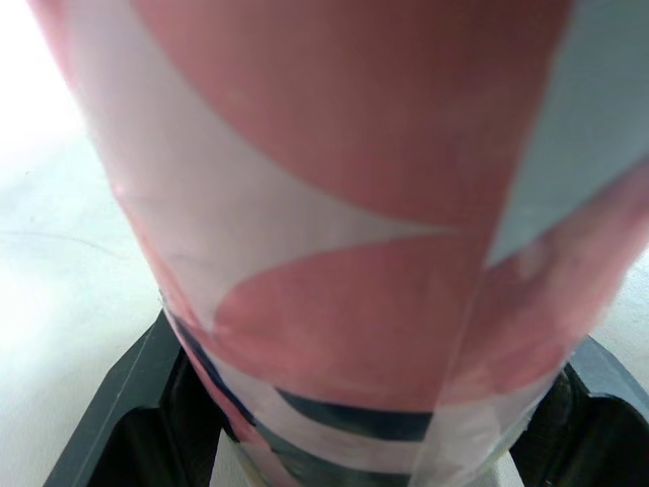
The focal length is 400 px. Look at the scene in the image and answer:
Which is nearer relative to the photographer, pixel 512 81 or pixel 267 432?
pixel 512 81

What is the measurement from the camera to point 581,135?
4.4cm

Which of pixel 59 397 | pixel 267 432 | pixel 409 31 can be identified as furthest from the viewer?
pixel 59 397

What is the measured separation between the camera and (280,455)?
0.209 ft

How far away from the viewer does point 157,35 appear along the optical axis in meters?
0.042

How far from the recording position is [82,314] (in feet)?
0.373

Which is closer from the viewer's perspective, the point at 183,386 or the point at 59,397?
the point at 183,386

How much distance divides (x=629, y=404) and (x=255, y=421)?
57mm

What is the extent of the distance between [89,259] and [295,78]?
11.3 cm

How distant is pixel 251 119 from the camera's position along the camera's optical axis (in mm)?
43

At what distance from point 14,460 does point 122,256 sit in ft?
0.190

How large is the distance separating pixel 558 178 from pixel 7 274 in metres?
0.150

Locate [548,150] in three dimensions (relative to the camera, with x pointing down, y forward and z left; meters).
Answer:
(-0.010, 0.044, -0.025)

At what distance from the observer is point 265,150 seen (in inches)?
1.74

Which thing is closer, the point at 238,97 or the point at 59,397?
the point at 238,97

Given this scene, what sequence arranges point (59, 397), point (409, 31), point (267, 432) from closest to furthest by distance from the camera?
point (409, 31)
point (267, 432)
point (59, 397)

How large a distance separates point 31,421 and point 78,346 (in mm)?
20

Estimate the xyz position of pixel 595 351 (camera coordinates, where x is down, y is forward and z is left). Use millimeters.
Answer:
(18, 66, -45)

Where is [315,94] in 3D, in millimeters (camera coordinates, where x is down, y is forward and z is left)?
(-15, 41, 1)

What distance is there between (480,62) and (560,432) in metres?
0.061

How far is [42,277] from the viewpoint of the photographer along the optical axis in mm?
122

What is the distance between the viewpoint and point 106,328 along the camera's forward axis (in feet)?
0.364

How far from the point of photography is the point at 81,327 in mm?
111
